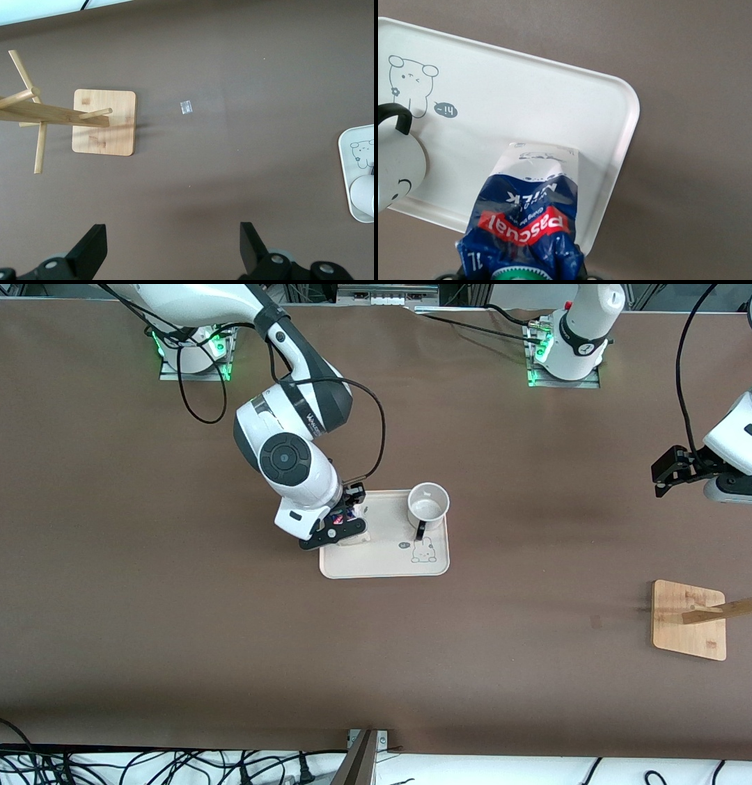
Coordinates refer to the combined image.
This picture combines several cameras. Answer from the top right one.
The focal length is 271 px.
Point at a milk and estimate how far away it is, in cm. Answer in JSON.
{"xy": [524, 223], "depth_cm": 14.0}
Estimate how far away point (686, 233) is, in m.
0.300
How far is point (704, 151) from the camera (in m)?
0.274
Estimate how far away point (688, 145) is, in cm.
27.5
